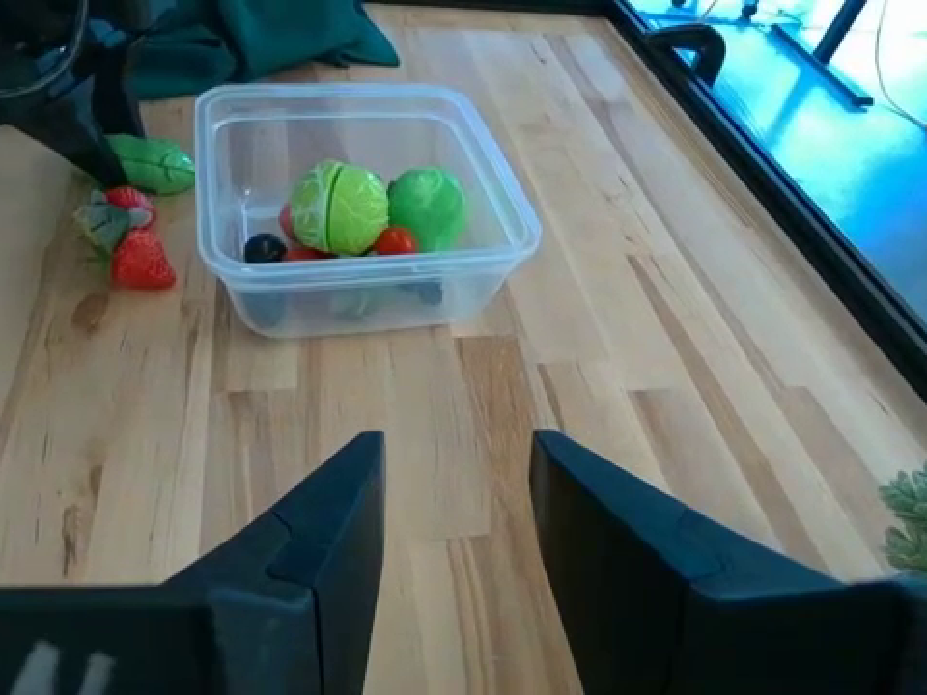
If you average the pixel positions of the bright green rounded toy vegetable at x=427, y=209 and the small black ball at x=265, y=248, is the result to the left or right of the bright green rounded toy vegetable at x=427, y=209? Return JSON.
Answer: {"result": "left"}
If you removed whichever of the bright green rounded toy vegetable at x=427, y=209 or the small black ball at x=265, y=248 is further right in the image, which would remain? Return JSON.
Answer: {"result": "the small black ball"}
